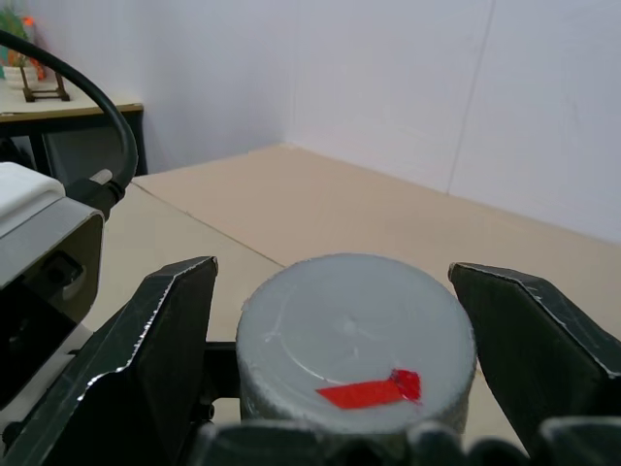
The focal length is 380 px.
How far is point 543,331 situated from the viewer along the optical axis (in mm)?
65

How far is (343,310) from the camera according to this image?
0.248ft

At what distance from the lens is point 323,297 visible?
7.7 cm

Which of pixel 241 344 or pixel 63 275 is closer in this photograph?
pixel 241 344

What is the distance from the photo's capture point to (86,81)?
17.4 centimetres

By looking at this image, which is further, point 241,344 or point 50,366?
point 50,366

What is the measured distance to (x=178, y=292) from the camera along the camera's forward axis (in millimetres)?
70

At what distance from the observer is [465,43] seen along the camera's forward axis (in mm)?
572

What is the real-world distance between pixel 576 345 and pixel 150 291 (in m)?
0.072

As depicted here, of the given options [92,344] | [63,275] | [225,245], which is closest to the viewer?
[92,344]

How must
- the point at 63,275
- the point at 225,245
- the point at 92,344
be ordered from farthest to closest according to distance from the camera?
the point at 225,245 > the point at 63,275 > the point at 92,344

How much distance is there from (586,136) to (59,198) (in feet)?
2.035

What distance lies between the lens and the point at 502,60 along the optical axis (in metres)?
0.550

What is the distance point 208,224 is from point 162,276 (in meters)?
0.438

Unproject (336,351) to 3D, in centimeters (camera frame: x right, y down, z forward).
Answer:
(0.6, 2.2, 6.9)

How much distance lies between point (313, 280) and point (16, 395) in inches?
3.68

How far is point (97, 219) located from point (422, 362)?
10.2 cm

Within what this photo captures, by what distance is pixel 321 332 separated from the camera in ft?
0.239

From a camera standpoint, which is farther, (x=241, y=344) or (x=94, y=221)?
(x=94, y=221)

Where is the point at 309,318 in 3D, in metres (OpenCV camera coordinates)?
(0.001, 0.017, 0.075)

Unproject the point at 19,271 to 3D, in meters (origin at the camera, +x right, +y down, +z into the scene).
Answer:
(-0.069, 0.010, 0.091)

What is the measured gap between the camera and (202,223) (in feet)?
1.664
